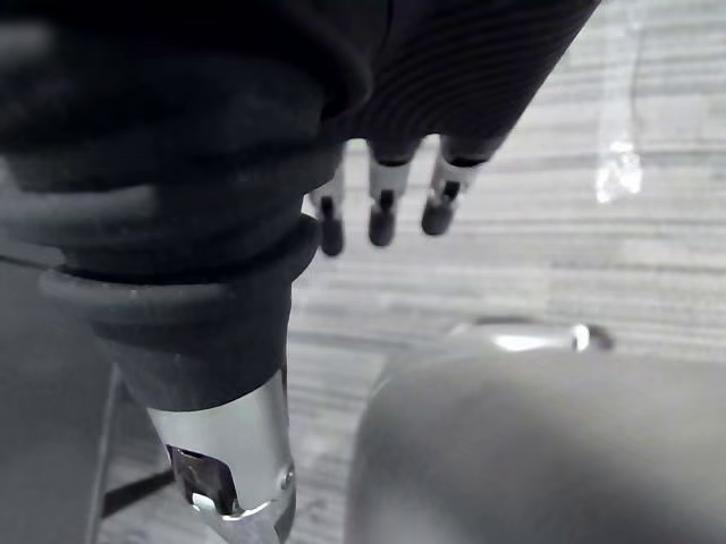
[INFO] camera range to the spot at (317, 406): 60.9 centimeters
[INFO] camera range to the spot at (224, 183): 5.2 centimeters
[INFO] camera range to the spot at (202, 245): 5.6 centimeters
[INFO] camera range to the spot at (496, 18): 6.1 centimeters
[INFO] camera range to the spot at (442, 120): 9.0 centimeters
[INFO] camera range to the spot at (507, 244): 55.1 centimeters
